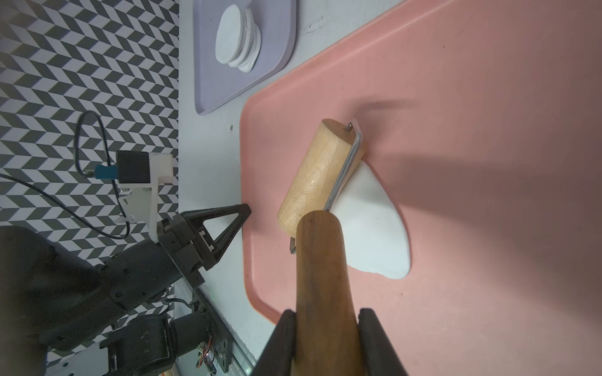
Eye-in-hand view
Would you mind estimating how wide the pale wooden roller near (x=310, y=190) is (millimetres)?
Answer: 33 millimeters
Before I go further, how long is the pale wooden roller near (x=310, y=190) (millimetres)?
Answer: 100 millimeters
